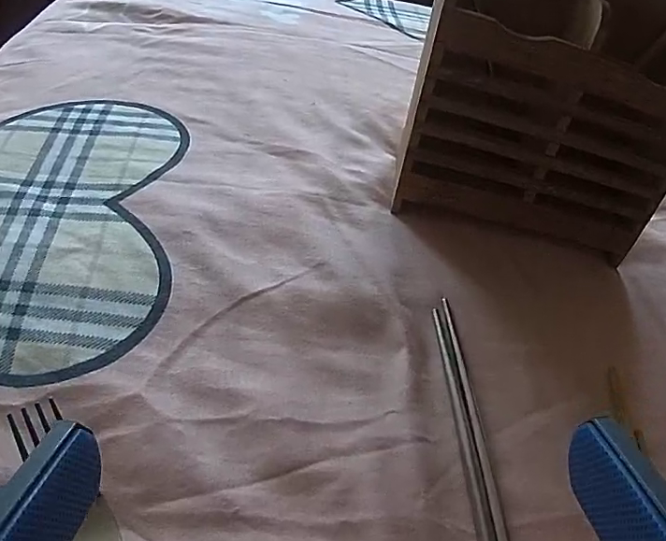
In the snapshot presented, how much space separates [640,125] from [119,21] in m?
0.400

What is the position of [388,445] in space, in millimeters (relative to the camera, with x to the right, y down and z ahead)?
(21, 66, 213)

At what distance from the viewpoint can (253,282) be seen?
10.17 inches

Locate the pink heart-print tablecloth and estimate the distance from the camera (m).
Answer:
(291,200), 0.301 m

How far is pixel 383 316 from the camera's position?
25.7 cm

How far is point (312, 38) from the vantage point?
1.464ft

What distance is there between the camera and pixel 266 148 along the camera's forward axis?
332 mm

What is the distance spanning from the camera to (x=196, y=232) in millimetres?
274

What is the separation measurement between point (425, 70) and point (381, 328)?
4.92 inches

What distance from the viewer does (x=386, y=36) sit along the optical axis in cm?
47.3

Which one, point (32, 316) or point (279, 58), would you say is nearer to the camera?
point (32, 316)

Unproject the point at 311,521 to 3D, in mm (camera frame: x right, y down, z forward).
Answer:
(-7, 87, 187)

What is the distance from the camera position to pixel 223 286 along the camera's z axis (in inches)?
9.98

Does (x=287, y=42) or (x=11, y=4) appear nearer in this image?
(x=287, y=42)

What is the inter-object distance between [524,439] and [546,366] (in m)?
0.043

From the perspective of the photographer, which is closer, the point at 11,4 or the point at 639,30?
the point at 639,30

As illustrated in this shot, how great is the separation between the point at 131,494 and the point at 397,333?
130 mm

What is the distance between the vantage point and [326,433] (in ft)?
0.699
